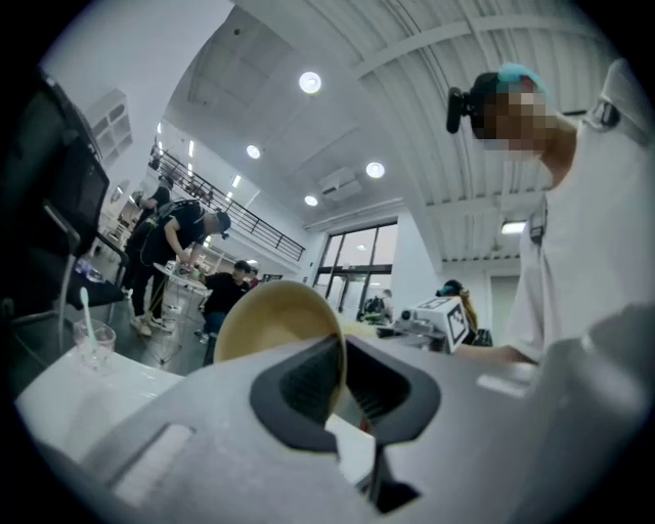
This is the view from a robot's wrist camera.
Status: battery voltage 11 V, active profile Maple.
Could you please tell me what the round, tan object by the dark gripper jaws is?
A bowl.
Of the two, the bowl at [267, 320] and the spot at pixel [384, 133], which is closest to the camera?
The bowl at [267, 320], I think.
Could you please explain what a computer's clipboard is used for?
It temporarily holds copied or cut content so that it can be pasted elsewhere.
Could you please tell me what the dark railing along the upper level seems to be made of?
The railing seems to be made of metal.
Along the viewing direction, how far away is the spot at pixel [432, 203], in meters?
2.06 metres or so.
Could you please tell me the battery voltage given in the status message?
11 V.
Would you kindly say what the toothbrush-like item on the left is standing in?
It is standing in a clear cup.
